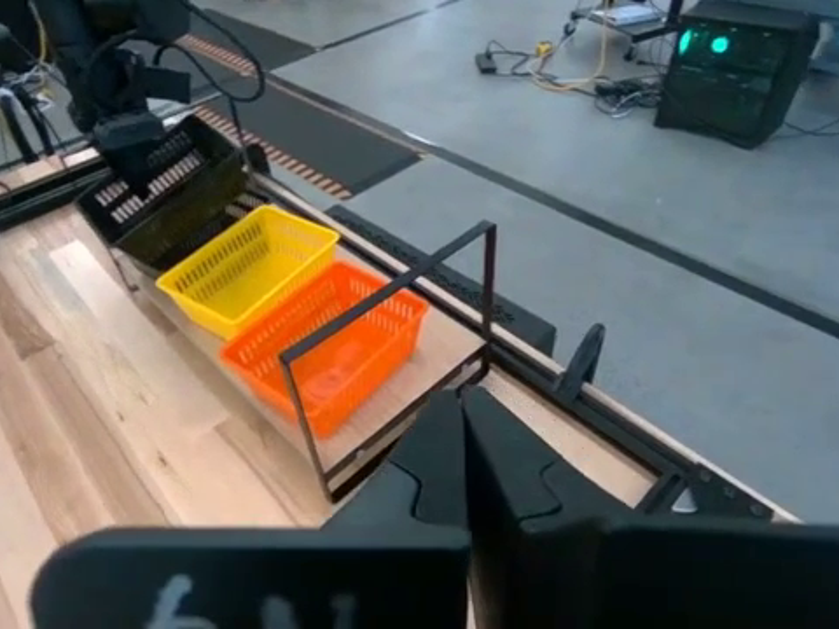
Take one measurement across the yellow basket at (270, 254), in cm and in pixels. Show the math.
Actual size ~ 15.6 cm
Opposite edges: (186, 313), (311, 224)
Size in the image = sqrt((311 - 186)**2 + (313 - 224)**2) = 153 px
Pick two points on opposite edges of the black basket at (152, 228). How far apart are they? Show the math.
Actual size ~ 17.5 cm
Opposite edges: (109, 243), (237, 149)
Size in the image = sqrt((237 - 109)**2 + (243 - 149)**2) = 159 px
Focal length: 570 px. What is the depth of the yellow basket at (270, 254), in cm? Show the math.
Distance from the camera = focal length * actual size / size in the image = 570 * 15.6 / 153 = 58.1 cm
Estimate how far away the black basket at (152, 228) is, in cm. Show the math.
Distance from the camera = focal length * actual size / size in the image = 570 * 17.5 / 159 = 62.7 cm
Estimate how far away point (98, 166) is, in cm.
91.7
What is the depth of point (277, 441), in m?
0.53
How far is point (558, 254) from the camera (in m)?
2.05
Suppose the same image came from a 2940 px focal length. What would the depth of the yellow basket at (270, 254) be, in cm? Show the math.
Distance from the camera = focal length * actual size / size in the image = 2940 * 15.6 / 153 = 299.8 cm
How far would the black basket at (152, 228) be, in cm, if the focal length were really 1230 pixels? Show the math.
Distance from the camera = focal length * actual size / size in the image = 1230 * 17.5 / 159 = 135.4 cm
